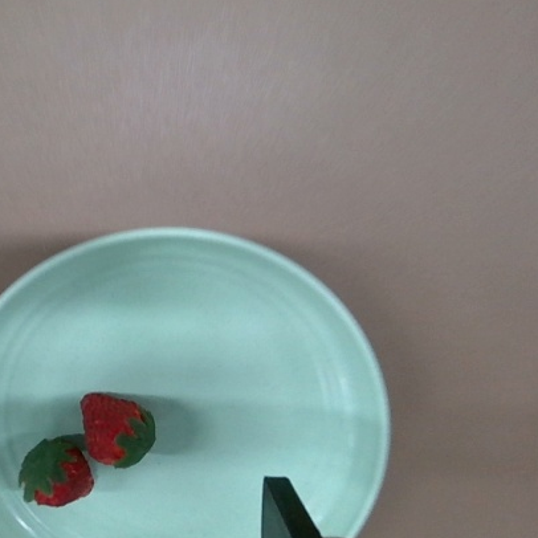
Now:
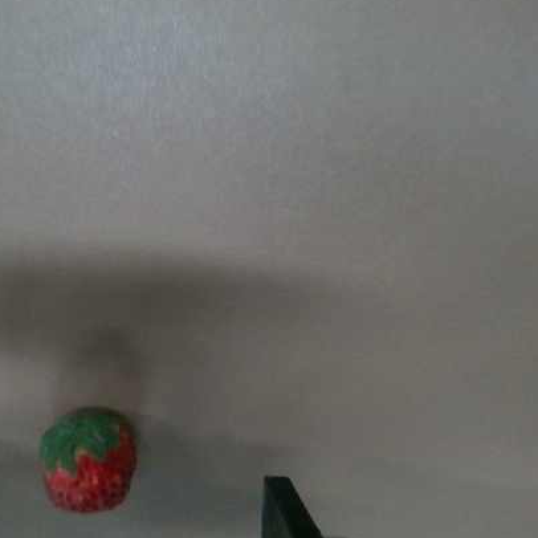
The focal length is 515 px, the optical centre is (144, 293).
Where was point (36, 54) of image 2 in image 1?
out of view
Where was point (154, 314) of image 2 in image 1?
out of view
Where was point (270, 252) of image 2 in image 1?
out of view
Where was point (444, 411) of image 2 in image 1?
out of view
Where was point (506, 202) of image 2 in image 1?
out of view
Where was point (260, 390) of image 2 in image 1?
out of view
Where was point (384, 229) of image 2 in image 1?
out of view
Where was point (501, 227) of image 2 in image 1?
out of view
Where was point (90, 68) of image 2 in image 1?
out of view
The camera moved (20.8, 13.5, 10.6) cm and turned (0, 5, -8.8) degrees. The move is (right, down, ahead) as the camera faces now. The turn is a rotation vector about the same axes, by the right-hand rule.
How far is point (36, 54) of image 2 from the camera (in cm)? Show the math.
Same point in image 1: out of view, so can't triangulate
Depth ≈ 15.3 cm
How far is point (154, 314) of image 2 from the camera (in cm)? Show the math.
Same point in image 1: out of view, so can't triangulate
Depth ≈ 17.1 cm
